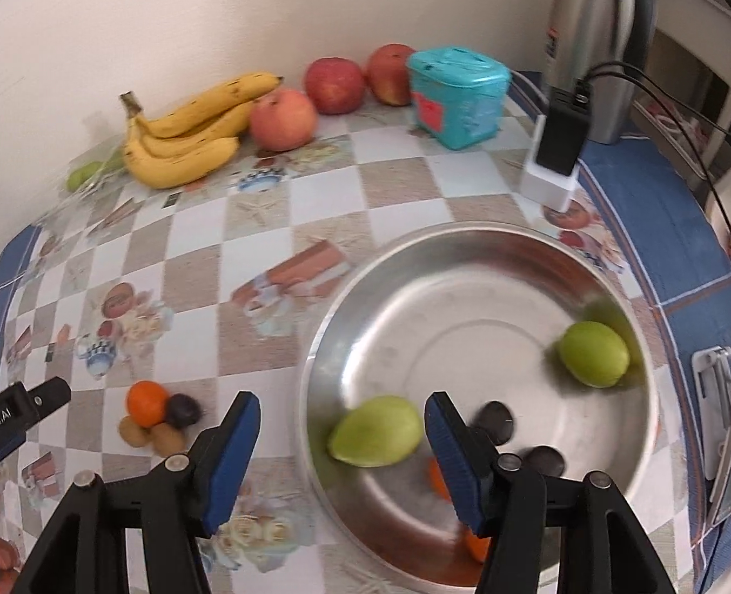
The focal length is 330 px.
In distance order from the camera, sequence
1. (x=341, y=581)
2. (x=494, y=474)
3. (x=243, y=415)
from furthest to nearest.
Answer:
(x=341, y=581) > (x=243, y=415) > (x=494, y=474)

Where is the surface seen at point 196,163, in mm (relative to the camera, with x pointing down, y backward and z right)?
(-149, -308, -181)

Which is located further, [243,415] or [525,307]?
[525,307]

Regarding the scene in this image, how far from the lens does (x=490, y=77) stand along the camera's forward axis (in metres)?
0.23

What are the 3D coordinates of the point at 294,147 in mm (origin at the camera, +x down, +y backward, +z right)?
(-158, -320, -73)

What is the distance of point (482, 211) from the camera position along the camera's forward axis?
0.26 metres

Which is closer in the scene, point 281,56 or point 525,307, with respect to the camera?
point 525,307

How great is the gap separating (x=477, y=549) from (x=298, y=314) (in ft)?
0.64

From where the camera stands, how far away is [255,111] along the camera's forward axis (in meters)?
0.29

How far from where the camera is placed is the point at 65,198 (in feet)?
1.19

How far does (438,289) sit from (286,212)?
149 mm

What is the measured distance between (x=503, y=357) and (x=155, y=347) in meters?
0.27

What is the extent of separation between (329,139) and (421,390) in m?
0.27

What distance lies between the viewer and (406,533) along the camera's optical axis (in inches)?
6.07

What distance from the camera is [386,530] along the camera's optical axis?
153mm

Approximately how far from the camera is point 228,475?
2.82 inches

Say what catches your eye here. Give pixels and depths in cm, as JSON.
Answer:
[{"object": "metal bowl", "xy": [450, 245], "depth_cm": 21.8}, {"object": "orange", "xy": [147, 402], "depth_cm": 18.7}, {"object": "green fruit", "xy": [377, 431], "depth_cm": 16.2}]

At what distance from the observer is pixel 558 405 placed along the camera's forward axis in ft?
0.60
